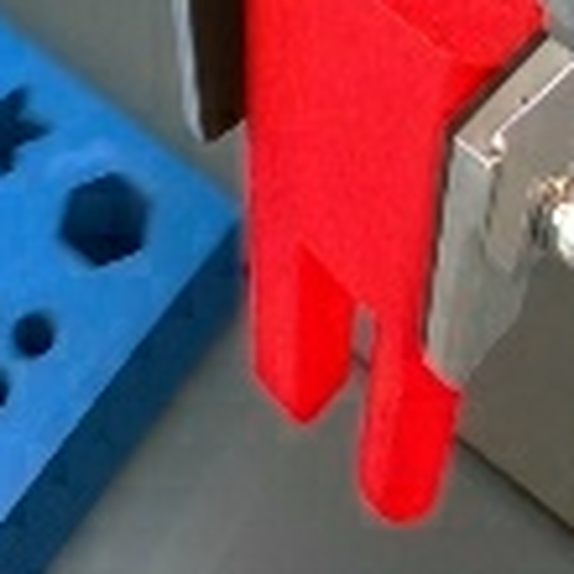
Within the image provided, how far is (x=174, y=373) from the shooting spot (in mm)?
382

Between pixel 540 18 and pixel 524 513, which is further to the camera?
pixel 524 513

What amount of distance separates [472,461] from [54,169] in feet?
0.72

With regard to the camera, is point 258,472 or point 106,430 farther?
point 258,472

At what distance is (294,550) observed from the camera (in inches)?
13.93

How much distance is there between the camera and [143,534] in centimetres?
35.5

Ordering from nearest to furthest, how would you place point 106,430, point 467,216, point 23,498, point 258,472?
point 467,216, point 23,498, point 106,430, point 258,472

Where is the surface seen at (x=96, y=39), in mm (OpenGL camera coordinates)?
(-102, 99, -447)

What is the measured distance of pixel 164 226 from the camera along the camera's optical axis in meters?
0.37

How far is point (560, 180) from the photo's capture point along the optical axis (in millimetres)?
109

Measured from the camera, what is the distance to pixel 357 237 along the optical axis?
141mm

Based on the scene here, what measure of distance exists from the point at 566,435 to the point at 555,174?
0.873 ft

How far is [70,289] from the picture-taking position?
1.159ft

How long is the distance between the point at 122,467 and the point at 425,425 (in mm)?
233

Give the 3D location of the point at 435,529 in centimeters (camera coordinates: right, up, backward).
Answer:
(6.7, -8.2, -36.1)

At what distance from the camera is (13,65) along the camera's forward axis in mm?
417

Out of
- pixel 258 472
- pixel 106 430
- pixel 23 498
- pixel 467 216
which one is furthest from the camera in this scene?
pixel 258 472

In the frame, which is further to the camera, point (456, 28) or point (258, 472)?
point (258, 472)

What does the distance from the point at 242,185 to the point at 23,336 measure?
124mm

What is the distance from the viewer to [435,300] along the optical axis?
0.13m

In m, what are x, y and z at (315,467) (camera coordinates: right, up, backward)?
(0.013, -0.063, -0.373)

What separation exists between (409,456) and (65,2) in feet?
1.15

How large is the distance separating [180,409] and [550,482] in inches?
6.76
